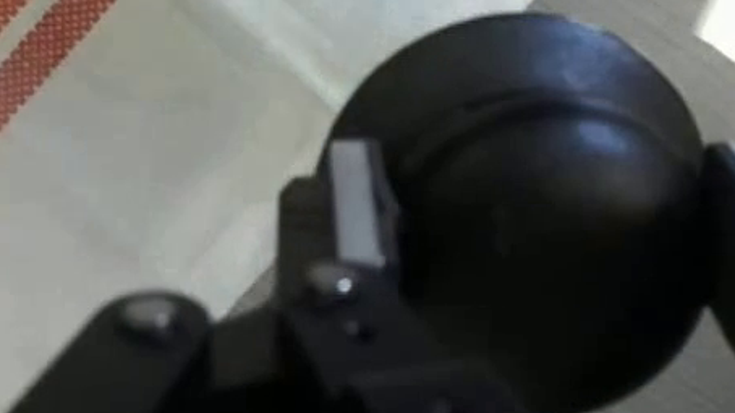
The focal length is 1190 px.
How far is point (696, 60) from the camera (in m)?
0.277
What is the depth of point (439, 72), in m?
0.165
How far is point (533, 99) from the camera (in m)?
0.156
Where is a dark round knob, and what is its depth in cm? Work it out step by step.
Pixel: (533, 130)
Endpoints: (463, 23), (634, 388)
Apparent size = sqrt((634 - 463)^2 + (388 - 23)^2) = 403 px
True size: about 5.5 cm
Depth = focal length * true size / apparent size = 1190 * 5.5 / 403 = 16.2 cm
